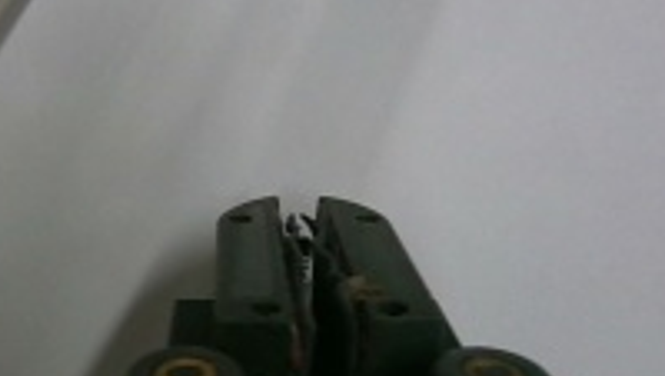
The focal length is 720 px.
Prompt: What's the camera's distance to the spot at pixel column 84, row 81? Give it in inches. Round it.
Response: 5 inches

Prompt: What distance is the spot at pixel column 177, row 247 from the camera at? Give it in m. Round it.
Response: 0.11 metres

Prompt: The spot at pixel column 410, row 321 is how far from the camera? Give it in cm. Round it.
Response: 8 centimetres

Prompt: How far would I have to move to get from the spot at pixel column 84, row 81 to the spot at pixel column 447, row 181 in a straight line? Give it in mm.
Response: 63 millimetres

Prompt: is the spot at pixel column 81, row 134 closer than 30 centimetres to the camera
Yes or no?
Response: yes

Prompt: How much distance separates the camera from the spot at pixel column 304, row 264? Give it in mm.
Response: 95 millimetres

